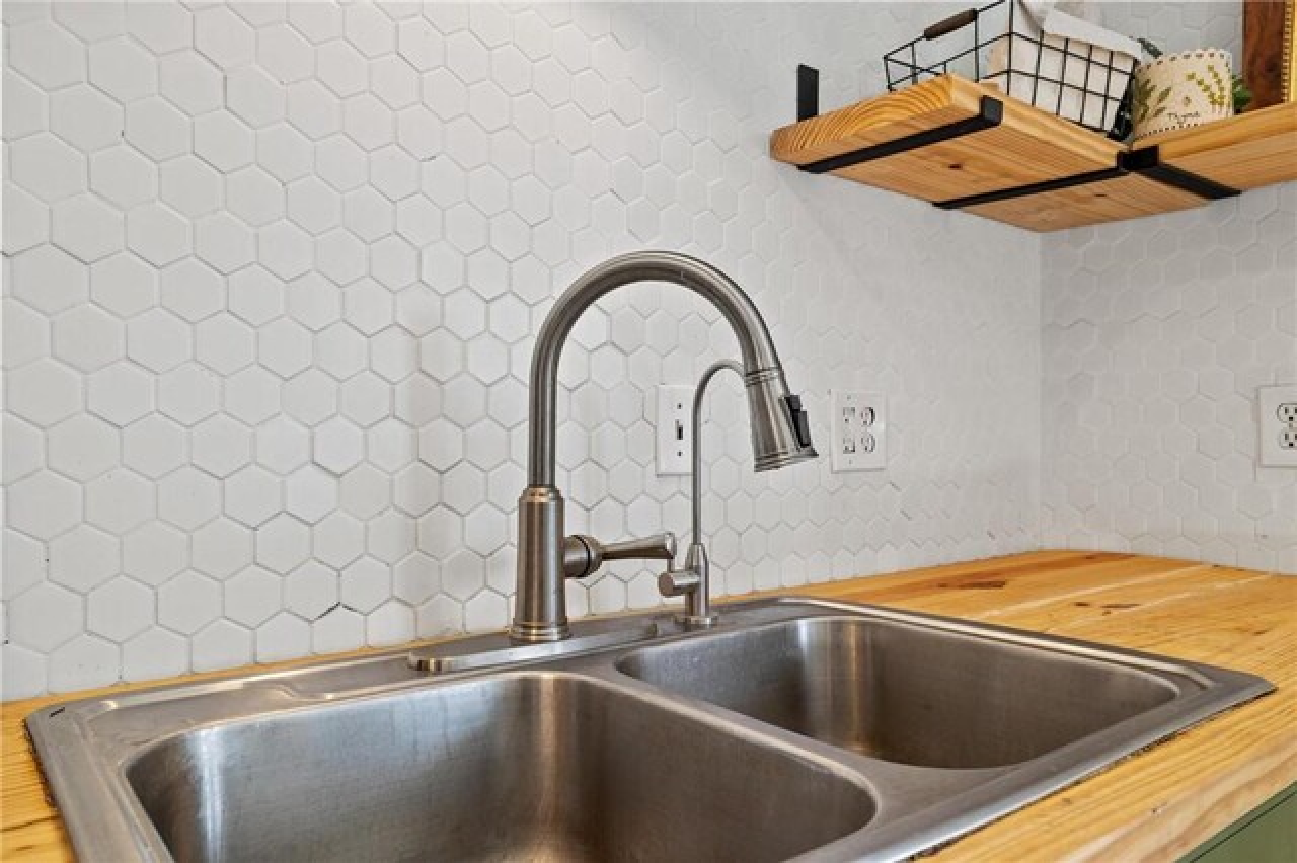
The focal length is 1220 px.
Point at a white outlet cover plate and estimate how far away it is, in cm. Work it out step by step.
Position in the image: (673, 430)
Opposite edges: (673, 383), (673, 475)
Size in pixels = 475 - 383 = 92 px
Real size ≈ 10.1 cm
Depth = focal length × real size / size in pixels = 1220 × 10.1 / 92 = 133.9 cm
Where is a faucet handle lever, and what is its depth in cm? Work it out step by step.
Position in the image: (613, 552)
Opposite edges: (564, 558), (673, 545)
Size in pixels = √((673 - 564)² + (558 - 545)²) = 110 px
Real size ≈ 10.5 cm
Depth = focal length × real size / size in pixels = 1220 × 10.5 / 110 = 116.5 cm
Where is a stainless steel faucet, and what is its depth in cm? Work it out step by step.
Position in the image: (542, 491)
Opposite edges: (509, 637), (732, 284)
Size in pixels = √((732 - 509)² + (637 - 284)²) = 418 px
Real size ≈ 38.6 cm
Depth = focal length × real size / size in pixels = 1220 × 38.6 / 418 = 112.7 cm
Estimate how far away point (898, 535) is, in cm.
162.4
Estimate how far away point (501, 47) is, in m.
1.234
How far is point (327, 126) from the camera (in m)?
1.127
